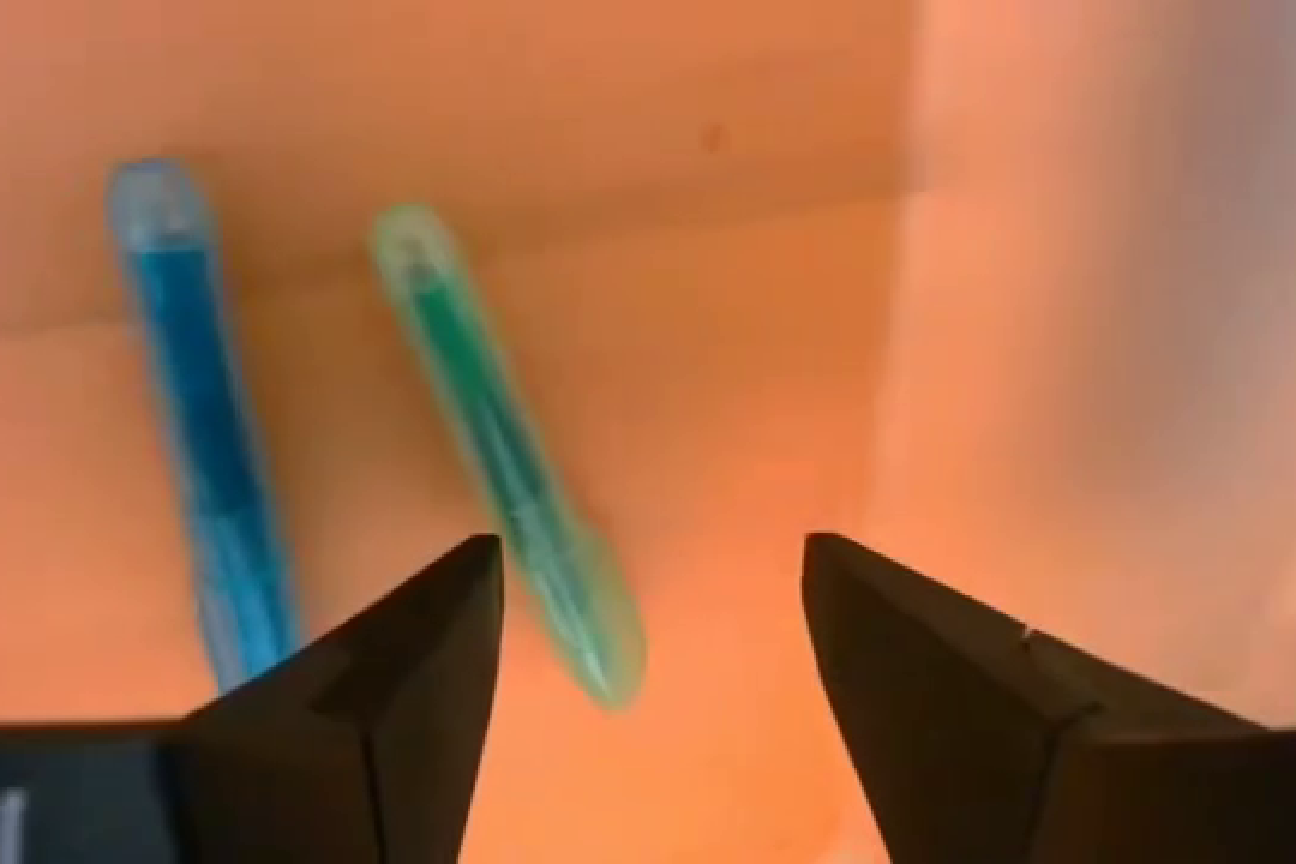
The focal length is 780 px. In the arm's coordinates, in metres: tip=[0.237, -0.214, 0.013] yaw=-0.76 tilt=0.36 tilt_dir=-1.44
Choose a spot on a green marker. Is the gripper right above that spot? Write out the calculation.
Green marker: pixel (514, 483)
Spot straight below the gripper: (614, 487)
Error right in the image ≈ -0.017 m
Error up in the image ≈ 0.005 m
Image right, in the arm's axes = (cos(yaw), sin(yaw)) = (cos(-0.76), sin(-0.76)) = (0.725, -0.689)
Image up, in the arm's axes = (-sin(yaw), cos(yaw)) = (0.689, 0.725)
Move = error right × image right + error up × image up = -0.017 × (0.725, -0.689) + 0.005 × (0.689, 0.725) = (-0.009, 0.015) m
Target = tip + move = (0.237, -0.214) + (-0.009, 0.015) = (0.228, -0.199) m
Length of the move = √((-0.009)² + 0.015²) = 0.017 m
Lined up (within 0.02 m)? 0.017 < 0.02, so yes
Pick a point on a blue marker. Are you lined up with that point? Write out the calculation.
Blue marker: pixel (212, 445)
Spot straight below the gripper: (614, 487)
Error right in the image ≈ -0.058 m
Error up in the image ≈ 0.018 m
Image right, in the arm's axes = (cos(yaw), sin(yaw)) = (cos(-0.76), sin(-0.76)) = (0.725, -0.689)
Image up, in the arm's axes = (-sin(yaw), cos(yaw)) = (0.689, 0.725)
Move = error right × image right + error up × image up = -0.058 × (0.725, -0.689) + 0.018 × (0.689, 0.725) = (-0.030, 0.053) m
Target = tip + move = (0.237, -0.214) + (-0.030, 0.053) = (0.207, -0.161) m
Length of the move = √((-0.030)² + 0.053²) = 0.061 m
Lined up (within 0.02 m)? 0.061 ≥ 0.02, so no
